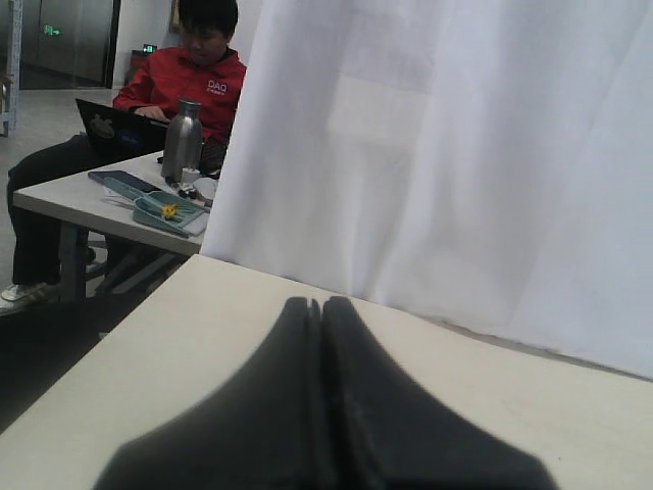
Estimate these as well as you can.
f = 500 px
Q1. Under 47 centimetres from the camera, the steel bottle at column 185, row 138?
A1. No.

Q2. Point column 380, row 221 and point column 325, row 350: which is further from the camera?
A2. Point column 380, row 221.

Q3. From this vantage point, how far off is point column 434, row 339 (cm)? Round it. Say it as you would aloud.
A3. Sixty-three centimetres.

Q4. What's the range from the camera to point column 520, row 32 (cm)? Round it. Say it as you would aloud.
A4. Fifty-six centimetres.

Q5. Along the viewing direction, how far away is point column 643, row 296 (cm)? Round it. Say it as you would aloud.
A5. Sixty-two centimetres.

